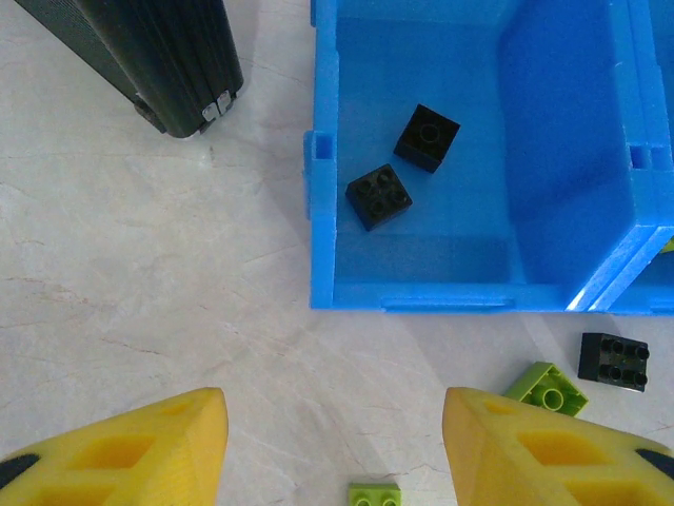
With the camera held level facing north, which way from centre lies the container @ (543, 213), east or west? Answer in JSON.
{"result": "east"}
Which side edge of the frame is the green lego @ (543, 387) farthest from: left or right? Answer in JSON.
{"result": "left"}
